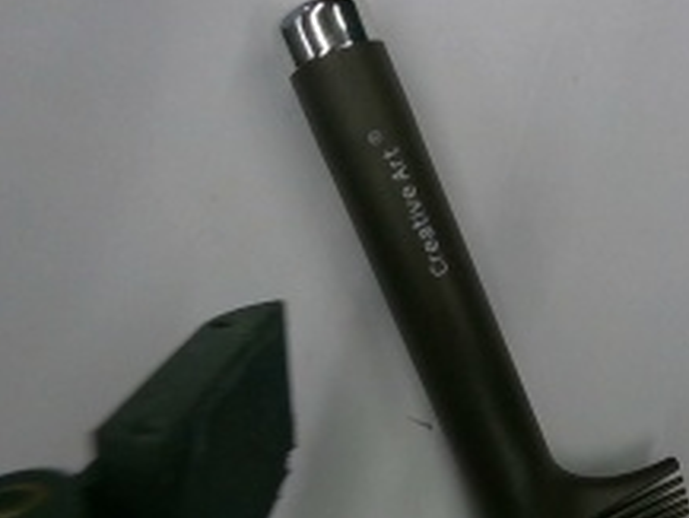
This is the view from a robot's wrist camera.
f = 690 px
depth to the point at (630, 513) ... 14 centimeters.
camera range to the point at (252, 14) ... 15 centimeters.
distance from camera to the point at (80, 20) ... 15 centimeters.
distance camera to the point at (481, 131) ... 15 centimeters.
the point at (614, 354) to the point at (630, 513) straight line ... 3 centimeters.
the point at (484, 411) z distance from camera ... 13 centimeters.
